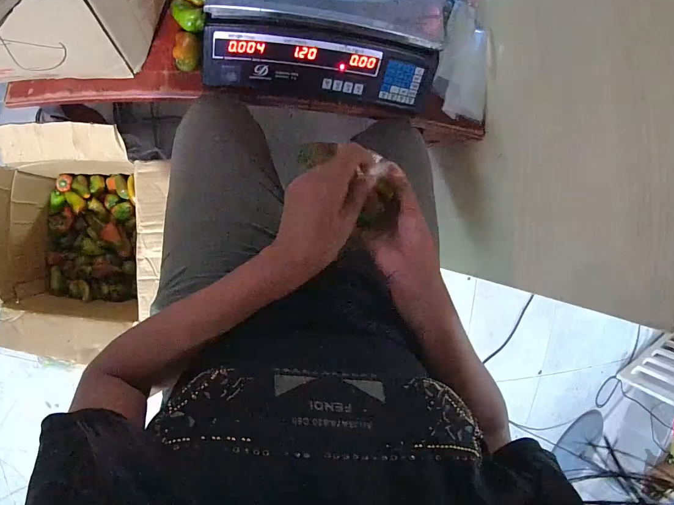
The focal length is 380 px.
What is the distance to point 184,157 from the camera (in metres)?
0.468

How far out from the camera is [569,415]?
4.226 feet

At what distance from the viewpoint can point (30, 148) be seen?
496 mm

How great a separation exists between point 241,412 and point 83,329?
52.1 centimetres

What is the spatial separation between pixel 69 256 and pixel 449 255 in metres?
0.880

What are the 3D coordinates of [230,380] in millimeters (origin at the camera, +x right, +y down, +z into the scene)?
(-71, 90, 242)

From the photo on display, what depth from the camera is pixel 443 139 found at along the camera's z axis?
72.4 cm

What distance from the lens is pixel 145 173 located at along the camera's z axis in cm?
56.8

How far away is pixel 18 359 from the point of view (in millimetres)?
783

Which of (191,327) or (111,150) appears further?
(111,150)

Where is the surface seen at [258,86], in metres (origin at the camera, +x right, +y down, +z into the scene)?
(-0.107, -0.241, 0.499)

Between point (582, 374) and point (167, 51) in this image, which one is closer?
point (167, 51)

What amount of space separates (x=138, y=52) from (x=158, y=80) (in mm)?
58

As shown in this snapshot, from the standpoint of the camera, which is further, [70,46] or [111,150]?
[111,150]

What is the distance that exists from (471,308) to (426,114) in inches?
27.71

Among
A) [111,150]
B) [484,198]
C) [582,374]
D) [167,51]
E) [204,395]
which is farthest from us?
[582,374]

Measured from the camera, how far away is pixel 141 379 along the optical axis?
0.314 m

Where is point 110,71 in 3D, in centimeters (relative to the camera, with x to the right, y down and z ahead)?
(-32.6, -27.4, 43.5)

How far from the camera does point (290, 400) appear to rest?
23.6 centimetres

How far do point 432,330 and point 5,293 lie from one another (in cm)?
81.5

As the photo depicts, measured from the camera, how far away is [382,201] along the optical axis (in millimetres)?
421

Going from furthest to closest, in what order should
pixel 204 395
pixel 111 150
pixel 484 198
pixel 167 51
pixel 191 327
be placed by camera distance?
pixel 484 198
pixel 111 150
pixel 167 51
pixel 191 327
pixel 204 395

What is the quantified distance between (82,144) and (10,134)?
0.534 ft
